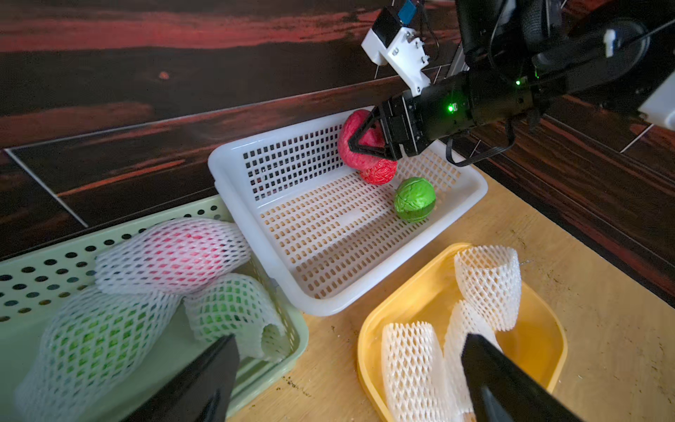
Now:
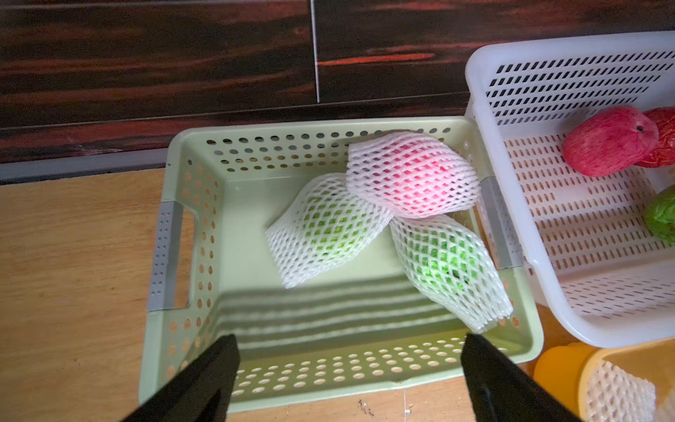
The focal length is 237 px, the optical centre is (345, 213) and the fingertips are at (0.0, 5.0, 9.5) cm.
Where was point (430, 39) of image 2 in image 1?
[168, 151]
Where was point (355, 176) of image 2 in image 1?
[104, 276]
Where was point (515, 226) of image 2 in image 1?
[261, 263]
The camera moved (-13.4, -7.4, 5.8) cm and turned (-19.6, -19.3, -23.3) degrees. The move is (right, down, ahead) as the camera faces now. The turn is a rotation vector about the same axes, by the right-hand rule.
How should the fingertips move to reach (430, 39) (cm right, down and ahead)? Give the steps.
In image 1: (168, 151)
Lens distortion: small
Corrected for the turn = (168, 151) rotated by (19.6, 19.3, 23.3) degrees = (301, 17)
Parallax in x = 301 - 430 = -129 px
Pixels from centre = 301 - 345 = -44 px
Depth = (focal length * move right - pixels from centre * move ahead) / parallax = (237 * (-13.4) - (-44) * 5.8) / (-129) = (-3175.8 - (-255.2)) / (-129) = -2920.6 / (-129) = 22.6 cm
Right of the camera ≈ 8.0 cm
Down from the camera ≈ -15.6 cm
Offset = (right, down, depth) - fingertips = (8.0, -15.6, 22.6) - (0.0, 5.0, 9.5) = (8.0, -20.6, 13.1) cm
If I closed now, would that point be between the fingertips? no
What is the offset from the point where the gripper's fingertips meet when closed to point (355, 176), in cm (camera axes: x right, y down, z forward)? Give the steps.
In image 1: (104, 276)
Lens distortion: small
Corrected for the turn = (104, 276) rotated by (19.6, 19.3, 23.3) degrees = (234, 124)
Parallax in x = 234 - 355 = -121 px
Pixels from centre = 234 - 345 = -111 px
Depth = (focal length * move right - pixels from centre * move ahead) / parallax = (237 * (-13.4) - (-111) * 5.8) / (-121) = (-3175.8 - (-643.8)) / (-121) = -2532 / (-121) = 20.9 cm
Right of the camera ≈ 0.9 cm
Down from the camera ≈ -3.1 cm
Offset = (right, down, depth) - fingertips = (0.9, -3.1, 20.9) - (0.0, 5.0, 9.5) = (0.9, -8.1, 11.4) cm
If I closed now, would that point be between the fingertips? no
